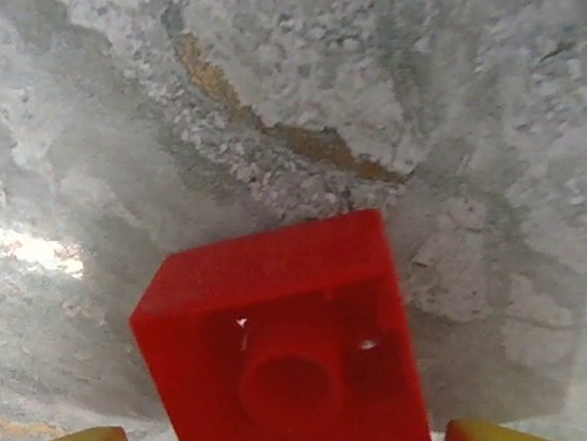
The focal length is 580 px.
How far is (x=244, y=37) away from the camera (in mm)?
77

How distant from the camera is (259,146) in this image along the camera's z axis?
0.270 feet

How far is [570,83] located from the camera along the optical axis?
0.077 m

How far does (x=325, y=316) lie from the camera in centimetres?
7.1

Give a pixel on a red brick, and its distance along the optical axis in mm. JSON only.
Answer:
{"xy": [302, 396], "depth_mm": 73}

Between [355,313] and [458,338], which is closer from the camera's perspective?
[355,313]

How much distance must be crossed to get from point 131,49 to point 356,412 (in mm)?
58

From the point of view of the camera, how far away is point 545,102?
0.078 metres

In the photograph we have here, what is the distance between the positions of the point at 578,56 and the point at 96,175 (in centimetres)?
6.9

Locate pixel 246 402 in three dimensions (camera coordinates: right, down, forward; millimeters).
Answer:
(-6, 24, 74)

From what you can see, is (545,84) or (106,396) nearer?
(545,84)

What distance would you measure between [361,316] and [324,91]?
0.031 metres

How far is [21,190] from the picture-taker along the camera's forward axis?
0.086 m

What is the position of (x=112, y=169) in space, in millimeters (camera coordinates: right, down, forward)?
(-27, -7, 85)

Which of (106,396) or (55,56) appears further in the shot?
(106,396)

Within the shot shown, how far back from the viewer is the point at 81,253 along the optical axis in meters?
0.090

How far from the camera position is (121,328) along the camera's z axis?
0.095m
